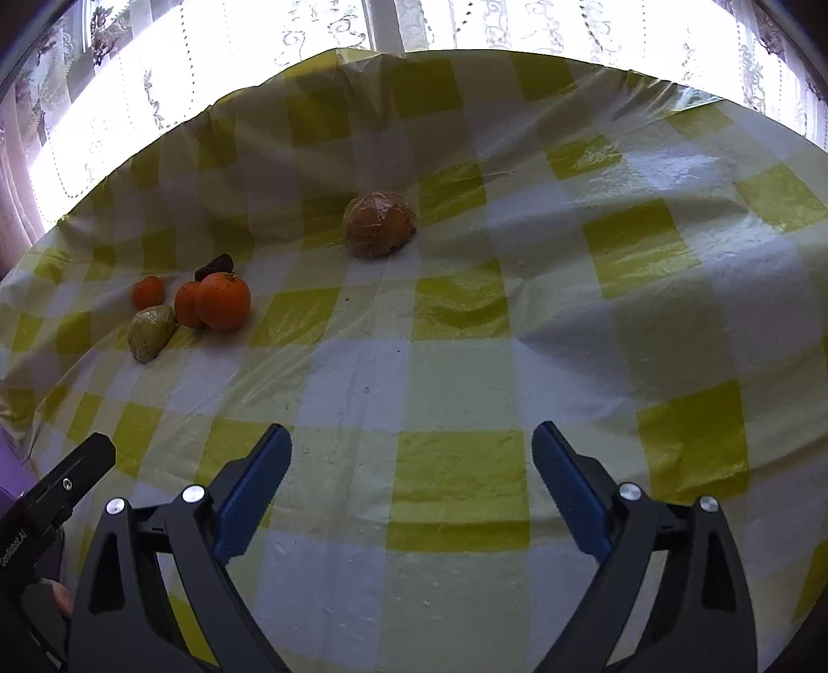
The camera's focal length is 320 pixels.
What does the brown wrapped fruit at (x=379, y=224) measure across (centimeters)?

Approx. 5.7 cm

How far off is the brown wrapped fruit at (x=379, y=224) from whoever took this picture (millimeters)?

Approx. 227 mm

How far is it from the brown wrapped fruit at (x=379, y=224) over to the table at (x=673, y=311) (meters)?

Approx. 0.200 m

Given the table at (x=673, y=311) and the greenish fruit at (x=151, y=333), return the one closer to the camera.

The table

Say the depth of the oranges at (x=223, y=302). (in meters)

Approx. 0.192 m

